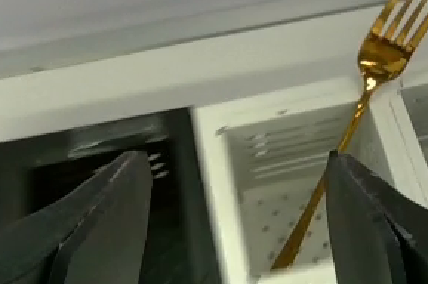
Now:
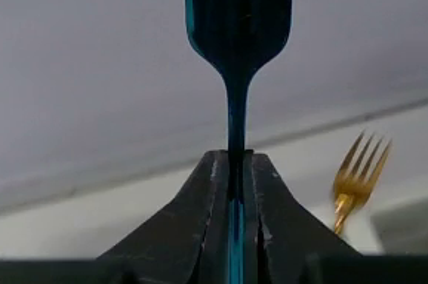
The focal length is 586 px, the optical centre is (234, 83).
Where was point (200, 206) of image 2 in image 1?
on the gripper
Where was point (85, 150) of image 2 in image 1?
[53, 20]
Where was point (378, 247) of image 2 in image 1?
[412, 129]
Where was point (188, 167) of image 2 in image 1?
[174, 48]
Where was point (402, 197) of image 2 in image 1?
out of view
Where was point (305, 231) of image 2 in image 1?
on the gripper
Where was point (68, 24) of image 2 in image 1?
out of view
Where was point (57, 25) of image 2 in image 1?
out of view
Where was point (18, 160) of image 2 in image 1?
out of view
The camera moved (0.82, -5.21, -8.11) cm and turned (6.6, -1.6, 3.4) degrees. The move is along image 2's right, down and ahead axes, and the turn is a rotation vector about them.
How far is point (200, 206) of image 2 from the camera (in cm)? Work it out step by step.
Match in image 1: it moves with the camera, so can't triangulate
Depth by eye ≈ 10.4 cm
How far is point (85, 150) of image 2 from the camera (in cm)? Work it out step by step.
Match in image 1: (53, 20)
Lens distortion: small
Corrected for the turn = (53, 20) rotated by (-6.6, 1.6, -3.4) degrees = (70, 98)
Parallax in y = 98 − 150 = -52 px
Pixels from centre = 98 − 83 = 15 px
Depth = (focal length × move down − pixels from centre × move ahead) ÷ parallax = (586 × (-5.21) − 15 × (-8.11)) ÷ (-52) = (-3053.06 − (-121.65)) ÷ (-52) = -2931.41 ÷ (-52) = 56.4 cm
